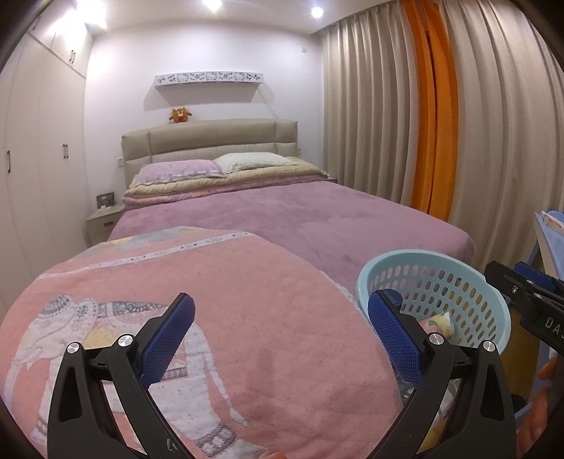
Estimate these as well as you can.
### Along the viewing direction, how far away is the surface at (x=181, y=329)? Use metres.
About 0.082 m.

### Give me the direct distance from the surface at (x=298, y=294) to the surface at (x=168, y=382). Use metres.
About 0.169 m.

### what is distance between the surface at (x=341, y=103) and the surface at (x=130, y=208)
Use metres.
About 2.301 m.

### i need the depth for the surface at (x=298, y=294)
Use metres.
About 0.244 m.

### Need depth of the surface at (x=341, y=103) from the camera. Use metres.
About 2.066 m.

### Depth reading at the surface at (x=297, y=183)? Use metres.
About 1.785 m.

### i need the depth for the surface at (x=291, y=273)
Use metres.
About 0.281 m.

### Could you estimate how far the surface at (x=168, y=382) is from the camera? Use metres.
About 0.133 m.

